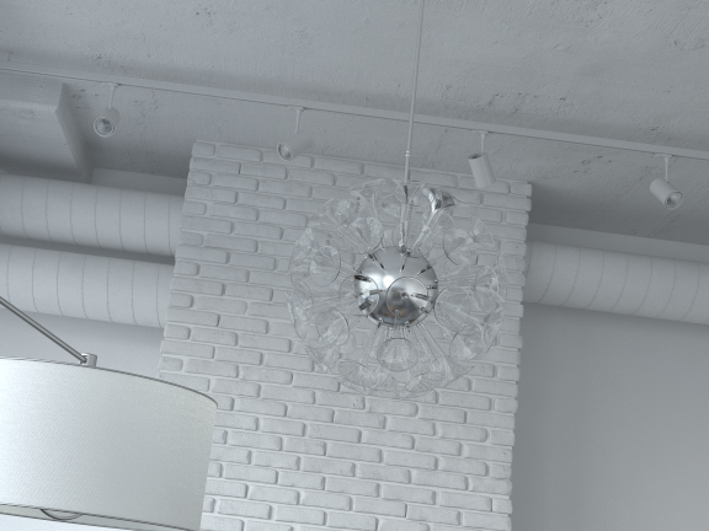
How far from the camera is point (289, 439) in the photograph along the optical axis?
491 cm

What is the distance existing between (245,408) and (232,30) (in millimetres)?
1726

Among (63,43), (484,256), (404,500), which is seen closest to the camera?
(63,43)

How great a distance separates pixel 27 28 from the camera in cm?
434

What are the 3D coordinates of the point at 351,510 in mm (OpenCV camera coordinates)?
(-16, 1088, 4864)

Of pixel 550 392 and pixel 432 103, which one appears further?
pixel 550 392

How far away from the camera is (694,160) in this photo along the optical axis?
4.95 m

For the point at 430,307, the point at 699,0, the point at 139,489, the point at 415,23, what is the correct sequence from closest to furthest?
the point at 139,489 < the point at 430,307 < the point at 699,0 < the point at 415,23

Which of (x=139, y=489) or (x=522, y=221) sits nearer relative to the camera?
(x=139, y=489)

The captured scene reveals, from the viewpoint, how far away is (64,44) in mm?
4443

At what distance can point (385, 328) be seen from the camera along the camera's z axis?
290 centimetres

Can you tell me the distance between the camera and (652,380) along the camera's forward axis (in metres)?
5.78

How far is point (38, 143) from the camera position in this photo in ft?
16.9

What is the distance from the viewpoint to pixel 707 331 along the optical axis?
5.89 meters

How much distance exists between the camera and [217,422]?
4.90m

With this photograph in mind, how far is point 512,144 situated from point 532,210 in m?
0.86

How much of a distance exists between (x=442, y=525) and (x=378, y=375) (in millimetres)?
2244

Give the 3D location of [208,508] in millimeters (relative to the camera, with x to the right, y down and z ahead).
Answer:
(-642, 1068, 4790)

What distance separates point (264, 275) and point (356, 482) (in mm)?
1039

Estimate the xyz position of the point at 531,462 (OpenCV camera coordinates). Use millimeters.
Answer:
(892, 1000, 5596)

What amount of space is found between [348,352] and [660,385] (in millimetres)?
3287

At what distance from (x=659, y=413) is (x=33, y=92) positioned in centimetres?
350
